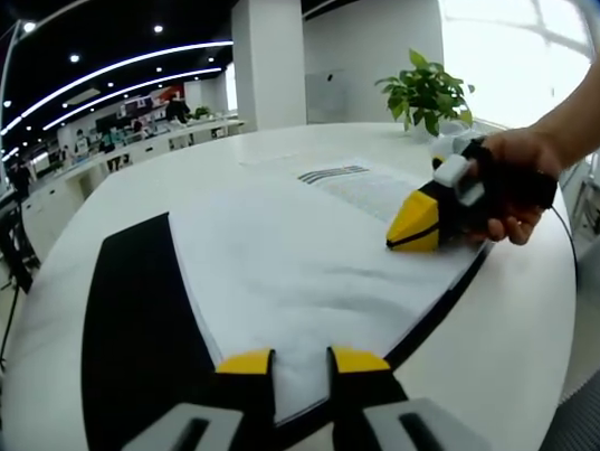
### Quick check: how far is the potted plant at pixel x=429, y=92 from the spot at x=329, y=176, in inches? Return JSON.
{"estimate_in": 26.5}

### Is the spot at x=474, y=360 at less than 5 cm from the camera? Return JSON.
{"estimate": false}

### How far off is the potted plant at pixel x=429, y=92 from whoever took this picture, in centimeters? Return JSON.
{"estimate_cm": 66.2}

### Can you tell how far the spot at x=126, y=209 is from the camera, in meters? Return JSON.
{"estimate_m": 0.338}

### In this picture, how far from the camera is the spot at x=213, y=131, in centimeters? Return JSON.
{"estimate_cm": 434.0}

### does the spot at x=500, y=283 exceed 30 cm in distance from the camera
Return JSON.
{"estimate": false}

